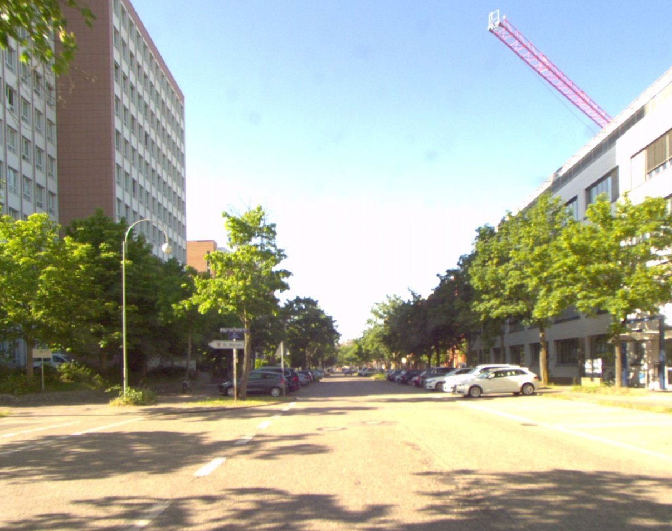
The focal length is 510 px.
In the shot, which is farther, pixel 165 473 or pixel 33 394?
pixel 33 394

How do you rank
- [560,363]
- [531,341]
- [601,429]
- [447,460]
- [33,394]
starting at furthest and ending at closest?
[531,341] → [560,363] → [33,394] → [601,429] → [447,460]

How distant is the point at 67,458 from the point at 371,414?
34.1 ft

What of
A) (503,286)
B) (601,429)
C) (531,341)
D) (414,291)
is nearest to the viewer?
(601,429)

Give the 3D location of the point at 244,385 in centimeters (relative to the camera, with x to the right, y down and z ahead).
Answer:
(-432, 567, 2345)

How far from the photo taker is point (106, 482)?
7.32m

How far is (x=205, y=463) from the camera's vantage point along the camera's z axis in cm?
857

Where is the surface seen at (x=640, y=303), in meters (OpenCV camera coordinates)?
(11.81, 1.52, 19.77)

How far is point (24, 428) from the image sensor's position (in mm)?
15169

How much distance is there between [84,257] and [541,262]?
2353cm

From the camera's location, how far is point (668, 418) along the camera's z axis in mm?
14249

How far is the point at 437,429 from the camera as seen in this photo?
12.6 meters

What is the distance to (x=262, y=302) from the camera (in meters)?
22.8

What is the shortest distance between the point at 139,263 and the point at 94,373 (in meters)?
6.76

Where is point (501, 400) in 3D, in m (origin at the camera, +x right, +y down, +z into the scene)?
(7.81, 6.29, 23.04)

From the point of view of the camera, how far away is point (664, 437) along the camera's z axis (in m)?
10.8

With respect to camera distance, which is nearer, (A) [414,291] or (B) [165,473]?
(B) [165,473]

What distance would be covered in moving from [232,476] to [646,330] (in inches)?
1162

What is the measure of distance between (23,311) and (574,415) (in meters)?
26.3

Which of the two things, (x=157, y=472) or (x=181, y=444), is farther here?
(x=181, y=444)

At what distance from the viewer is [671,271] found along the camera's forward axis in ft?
61.5

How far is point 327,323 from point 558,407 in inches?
1965

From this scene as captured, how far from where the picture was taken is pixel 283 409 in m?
20.3
